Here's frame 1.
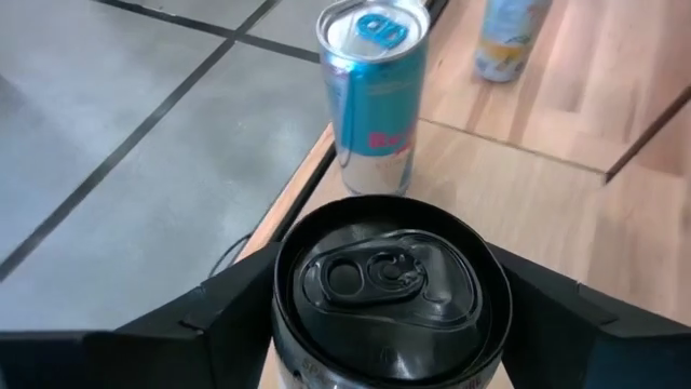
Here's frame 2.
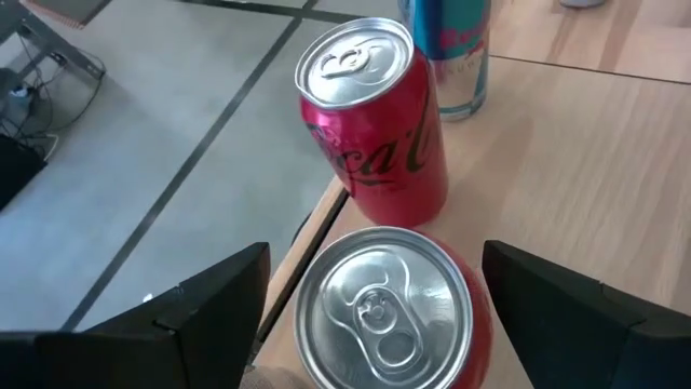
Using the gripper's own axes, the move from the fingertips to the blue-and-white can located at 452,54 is 52mm right, 65mm up and 131mm forward.
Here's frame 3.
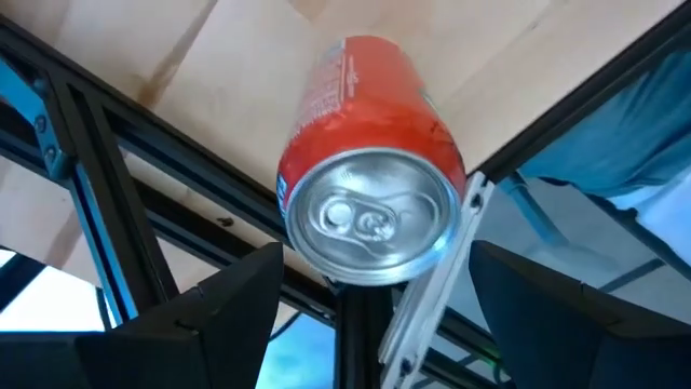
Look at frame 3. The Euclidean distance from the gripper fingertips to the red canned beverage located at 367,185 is 24mm.
